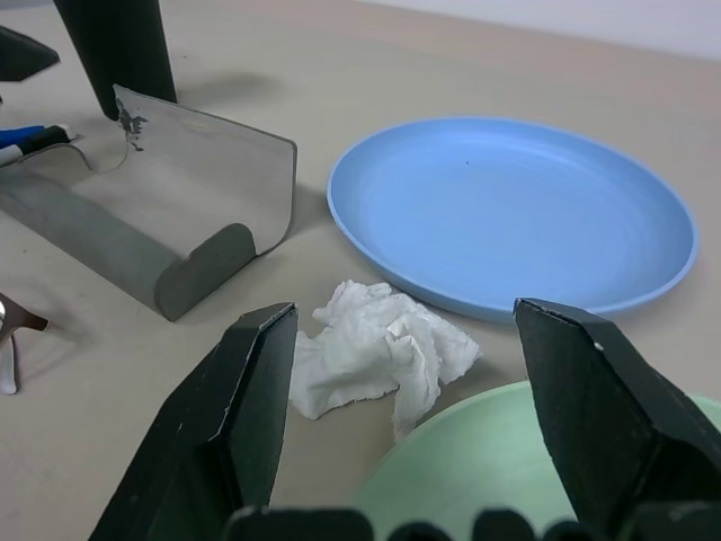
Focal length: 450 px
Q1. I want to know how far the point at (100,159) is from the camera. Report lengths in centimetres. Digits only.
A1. 30.1

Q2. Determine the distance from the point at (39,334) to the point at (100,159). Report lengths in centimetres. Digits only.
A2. 15.4

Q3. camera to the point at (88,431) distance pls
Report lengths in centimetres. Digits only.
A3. 16.1

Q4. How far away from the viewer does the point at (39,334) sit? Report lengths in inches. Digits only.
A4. 7.6

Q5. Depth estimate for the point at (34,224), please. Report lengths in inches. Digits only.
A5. 9.4

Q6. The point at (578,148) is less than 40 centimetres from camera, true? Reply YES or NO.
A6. YES

